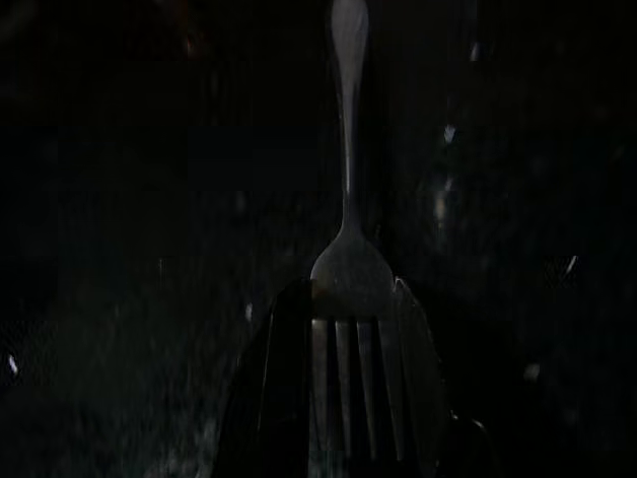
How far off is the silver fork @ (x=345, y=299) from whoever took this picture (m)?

0.112 metres

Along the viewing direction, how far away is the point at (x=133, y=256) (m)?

0.152 metres

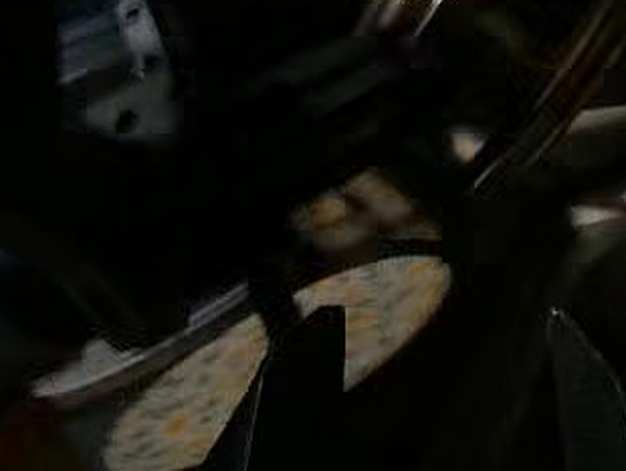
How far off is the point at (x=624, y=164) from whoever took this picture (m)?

0.448 metres

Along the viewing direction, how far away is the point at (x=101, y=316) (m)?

0.211 metres

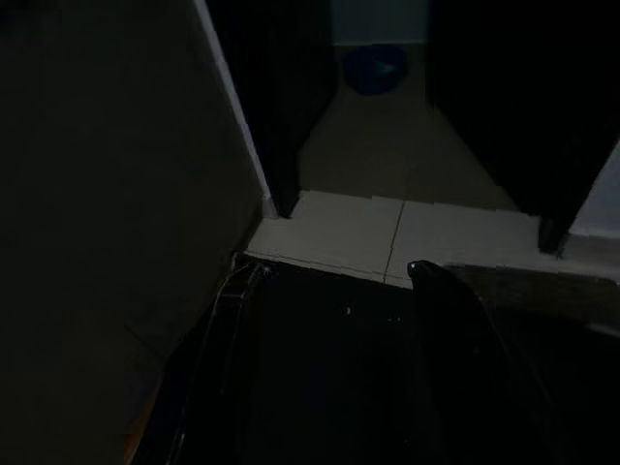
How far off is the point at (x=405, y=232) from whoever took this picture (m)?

1.021 metres

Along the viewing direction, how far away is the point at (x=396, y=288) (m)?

0.924 metres

